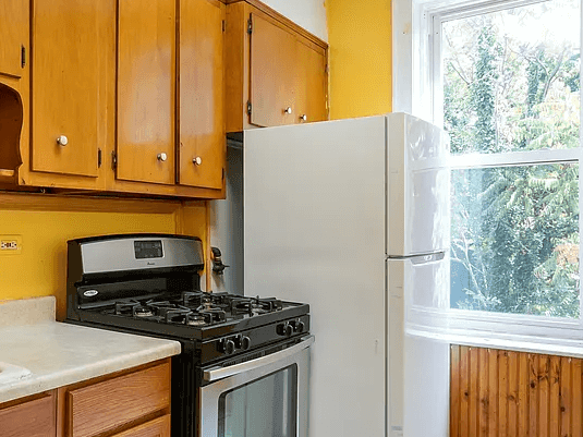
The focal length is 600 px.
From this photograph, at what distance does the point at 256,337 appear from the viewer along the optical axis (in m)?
2.15

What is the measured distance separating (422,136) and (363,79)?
1.03 metres

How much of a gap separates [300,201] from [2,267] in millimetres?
1232

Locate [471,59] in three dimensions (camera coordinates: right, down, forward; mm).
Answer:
(919, -833, 3329)

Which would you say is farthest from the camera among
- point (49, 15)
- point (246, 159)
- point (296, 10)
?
point (296, 10)

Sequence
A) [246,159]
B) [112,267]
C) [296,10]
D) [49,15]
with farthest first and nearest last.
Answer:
[296,10] > [246,159] > [112,267] > [49,15]

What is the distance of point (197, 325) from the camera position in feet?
6.33

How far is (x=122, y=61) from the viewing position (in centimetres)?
218

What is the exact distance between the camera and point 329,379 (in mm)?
2518

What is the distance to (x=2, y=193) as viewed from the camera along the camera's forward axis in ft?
6.70

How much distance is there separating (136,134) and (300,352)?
1.08 m

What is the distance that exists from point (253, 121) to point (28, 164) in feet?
4.12

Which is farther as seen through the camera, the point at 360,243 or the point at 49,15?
the point at 360,243

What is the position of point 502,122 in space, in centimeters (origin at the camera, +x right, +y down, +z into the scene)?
(104, -48, 322)

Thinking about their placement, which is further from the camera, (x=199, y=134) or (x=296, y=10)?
(x=296, y=10)

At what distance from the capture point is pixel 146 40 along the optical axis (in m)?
2.30

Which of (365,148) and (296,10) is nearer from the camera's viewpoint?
(365,148)

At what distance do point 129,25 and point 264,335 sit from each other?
1.26m

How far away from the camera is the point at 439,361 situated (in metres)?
2.83

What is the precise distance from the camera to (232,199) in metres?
3.08

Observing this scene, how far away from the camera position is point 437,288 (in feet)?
9.07

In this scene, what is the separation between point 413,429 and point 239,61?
69.4 inches

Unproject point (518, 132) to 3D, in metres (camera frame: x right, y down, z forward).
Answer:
(1.10, -0.43, 3.19)
